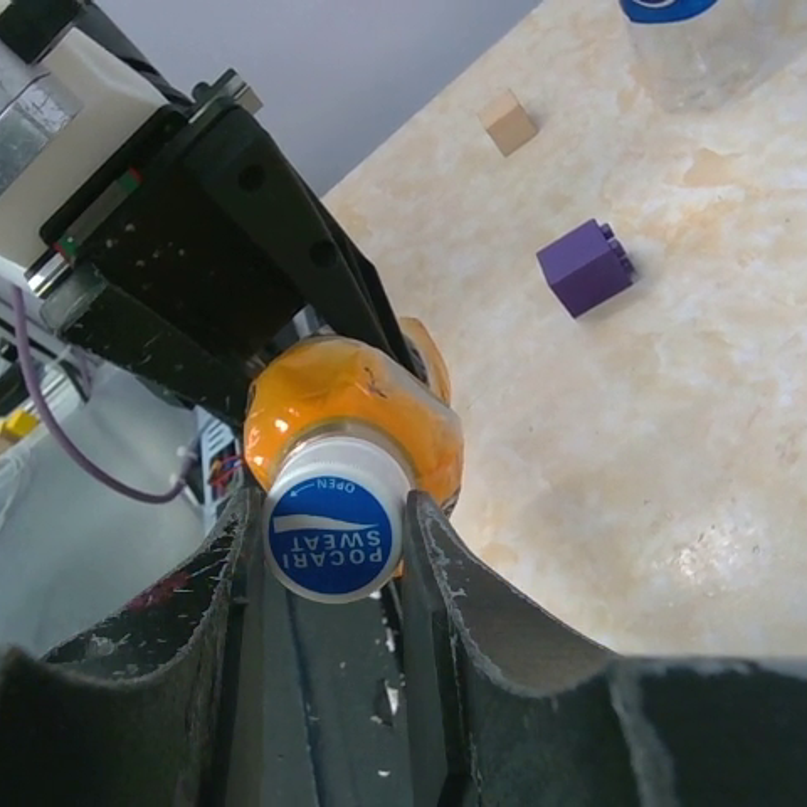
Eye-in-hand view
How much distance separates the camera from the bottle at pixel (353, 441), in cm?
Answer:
approx. 15.5 cm
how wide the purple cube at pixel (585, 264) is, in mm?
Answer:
approx. 45 mm
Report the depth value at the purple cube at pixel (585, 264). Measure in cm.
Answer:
approx. 39.8 cm
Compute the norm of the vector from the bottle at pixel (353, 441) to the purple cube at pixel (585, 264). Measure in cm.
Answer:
approx. 28.6 cm
